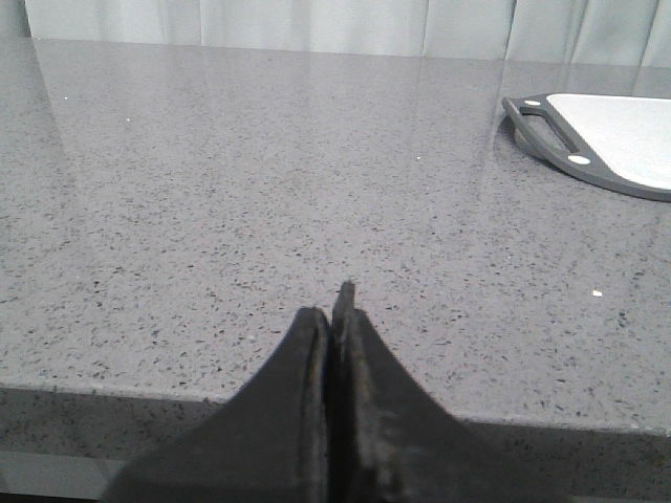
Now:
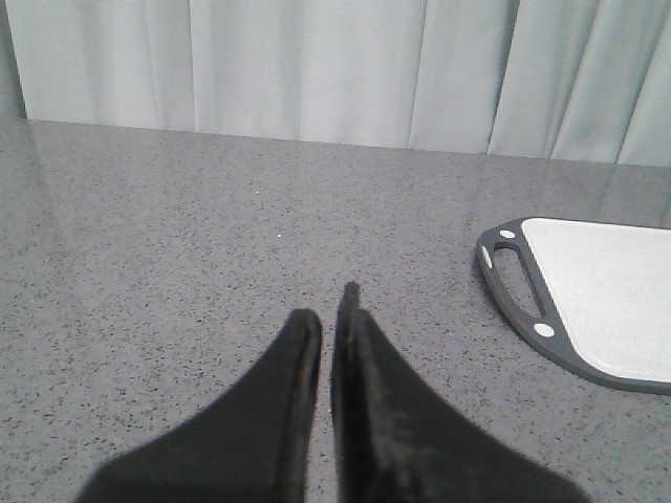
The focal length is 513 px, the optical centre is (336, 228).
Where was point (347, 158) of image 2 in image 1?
[359, 64]
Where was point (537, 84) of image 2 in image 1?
out of view
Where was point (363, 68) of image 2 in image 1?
out of view
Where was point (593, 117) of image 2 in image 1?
[615, 16]
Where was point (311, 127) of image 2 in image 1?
[321, 37]
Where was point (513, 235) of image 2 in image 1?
[538, 103]
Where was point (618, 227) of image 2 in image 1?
[648, 100]
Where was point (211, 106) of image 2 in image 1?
[218, 17]
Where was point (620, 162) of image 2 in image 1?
[644, 65]
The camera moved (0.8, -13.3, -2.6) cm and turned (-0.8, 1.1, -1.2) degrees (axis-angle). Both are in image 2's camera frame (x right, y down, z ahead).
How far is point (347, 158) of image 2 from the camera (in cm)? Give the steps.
Match in image 1: (359, 64)
Lens distortion: small
Without the rotation = (359, 64) rotated by (0.8, -1.1, 1.2) degrees = (353, 57)
Disparity in y = 57 - 158 = -101 px
Pixels from centre = 57 - 228 = -171 px
Depth = (focal length * move down - pixels from centre * move ahead) / disparity = (513 * (-13.3) - (-171) * (-2.6)) / (-101) = (-6822.9 - 444.6) / (-101) = -7267.5 / (-101) = 72.0 cm
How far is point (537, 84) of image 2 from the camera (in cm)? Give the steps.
Match in image 1: out of view, so can't triangulate
Depth: about 70.4 cm
